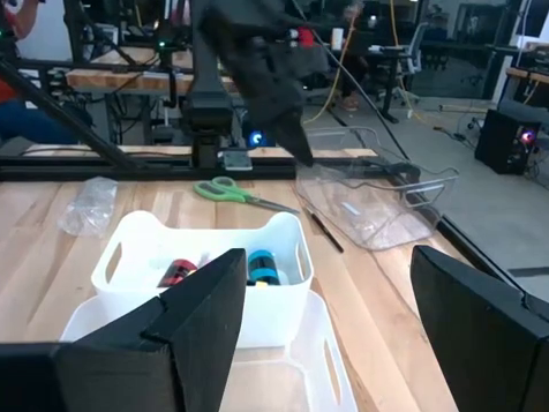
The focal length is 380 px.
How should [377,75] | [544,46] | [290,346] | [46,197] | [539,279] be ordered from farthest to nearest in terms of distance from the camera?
[377,75]
[544,46]
[539,279]
[46,197]
[290,346]

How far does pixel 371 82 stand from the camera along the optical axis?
4490 millimetres

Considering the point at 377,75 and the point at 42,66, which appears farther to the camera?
the point at 377,75

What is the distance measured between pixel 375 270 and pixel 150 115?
62.71 inches

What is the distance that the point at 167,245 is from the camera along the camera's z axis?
0.449m

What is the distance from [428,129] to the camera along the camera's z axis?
169.25 inches

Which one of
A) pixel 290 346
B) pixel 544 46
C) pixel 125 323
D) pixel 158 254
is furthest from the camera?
pixel 544 46

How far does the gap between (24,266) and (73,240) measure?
65mm

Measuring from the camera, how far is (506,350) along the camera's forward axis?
0.209ft

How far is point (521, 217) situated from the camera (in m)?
2.496

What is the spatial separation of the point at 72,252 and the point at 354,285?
0.362 m

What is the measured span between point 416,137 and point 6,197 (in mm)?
3990

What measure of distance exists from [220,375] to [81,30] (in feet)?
6.600

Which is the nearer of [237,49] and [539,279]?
[237,49]

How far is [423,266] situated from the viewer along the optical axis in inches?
3.79

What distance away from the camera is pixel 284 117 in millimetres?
386

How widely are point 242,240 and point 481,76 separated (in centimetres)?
519.3

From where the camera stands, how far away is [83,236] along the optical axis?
1.737 feet

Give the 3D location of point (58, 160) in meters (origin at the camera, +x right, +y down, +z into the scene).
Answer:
(-0.387, -0.081, 0.700)

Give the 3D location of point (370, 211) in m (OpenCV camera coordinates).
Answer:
(0.139, 0.008, 0.532)

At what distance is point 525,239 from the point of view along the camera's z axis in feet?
7.386

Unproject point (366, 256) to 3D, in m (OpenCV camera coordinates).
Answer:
(0.129, 0.071, 0.520)

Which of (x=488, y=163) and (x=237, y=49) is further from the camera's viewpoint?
(x=488, y=163)
